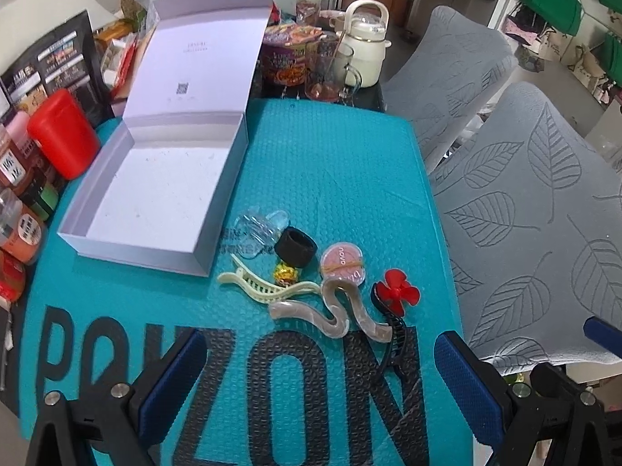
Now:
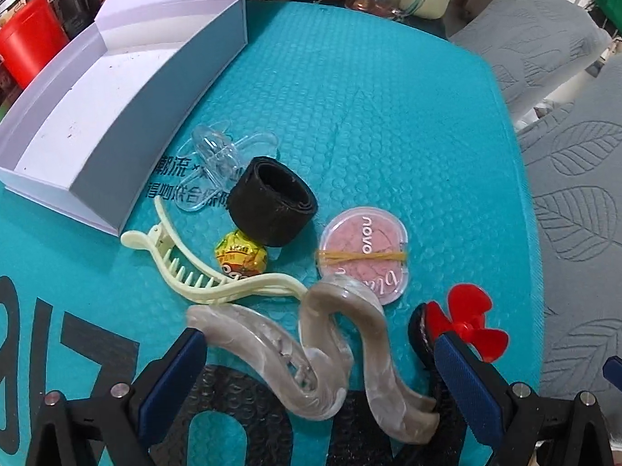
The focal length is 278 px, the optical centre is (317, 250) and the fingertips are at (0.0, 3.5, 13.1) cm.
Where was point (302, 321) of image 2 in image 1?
[324, 295]
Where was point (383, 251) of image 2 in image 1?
[351, 262]
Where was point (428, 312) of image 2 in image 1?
[377, 286]
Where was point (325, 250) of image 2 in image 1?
[323, 266]
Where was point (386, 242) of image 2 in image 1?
[351, 258]
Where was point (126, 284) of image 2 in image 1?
[219, 302]
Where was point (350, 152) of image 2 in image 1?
[326, 214]
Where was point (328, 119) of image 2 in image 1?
[311, 195]
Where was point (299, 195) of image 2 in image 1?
[308, 243]
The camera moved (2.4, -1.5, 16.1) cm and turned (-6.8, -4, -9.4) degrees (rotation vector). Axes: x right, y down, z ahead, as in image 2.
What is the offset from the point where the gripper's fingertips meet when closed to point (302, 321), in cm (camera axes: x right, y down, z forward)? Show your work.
Match in image 1: (324, 295)
Lens distortion: small
Without the rotation = (324, 295) rotated by (6.8, 4, 9.4) degrees = (339, 264)
Shift in y = 264 − 321 = -57 px
Pixels from centre = 264 − 250 = 14 px
Depth = (focal length × move down − pixels from centre × move ahead) / shift = (278 × (-1.5) − 14 × 16.1) / (-57) = (-417 − 225.4) / (-57) = -642.4 / (-57) = 11.3 cm
Right of the camera = (x − centre x) × depth / focal length = (302 − 317) × 11.3 / 278 = -0.6 cm
Down from the camera = (y − centre y) × depth / focal length = (321 − 250) × 11.3 / 278 = 2.9 cm
From the fingertips = (right, down, depth) − fingertips = (-0.6, 2.9, 11.3) − (0.0, 3.5, 13.1) = (-0.6, -0.6, -1.8) cm
Between the fingers? yes
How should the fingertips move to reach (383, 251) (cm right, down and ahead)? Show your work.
Match in image 1: (351, 262)
Lens distortion: too large to triangulate
Estimated depth ≈ 14.7 cm
Right of the camera = (x − centre x) × depth / focal length = (383 − 317) × 14.7 / 278 = 3.5 cm
Down from the camera = (y − centre y) × depth / focal length = (251 − 250) × 14.7 / 278 = 0.1 cm
From the fingertips = (right, down, depth) − fingertips = (3.5, 0.1, 14.7) − (0.0, 3.5, 13.1) = (3.5, -3.4, 1.6) cm
Between the fingers? no
